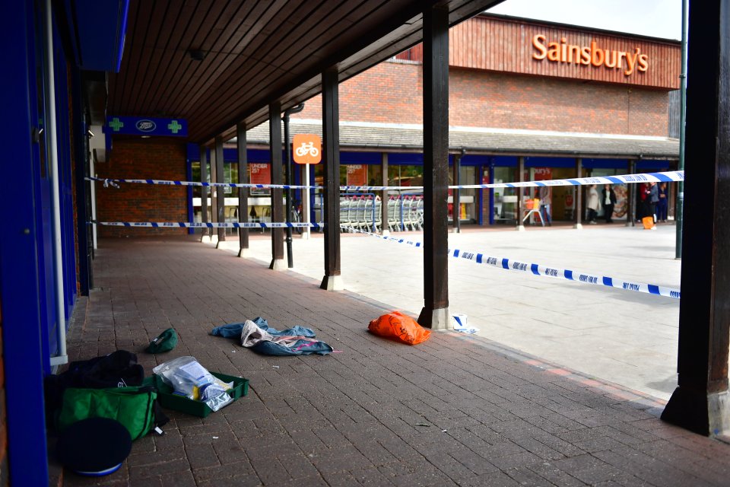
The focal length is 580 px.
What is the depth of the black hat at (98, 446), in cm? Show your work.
Edges: (55, 446), (131, 446)
True span ≈ 30.4 cm
Apparent span = 131 - 55 = 76 px
Distance = focal length × true span / apparent span = 580 × 30.4 / 76 = 232.0 cm
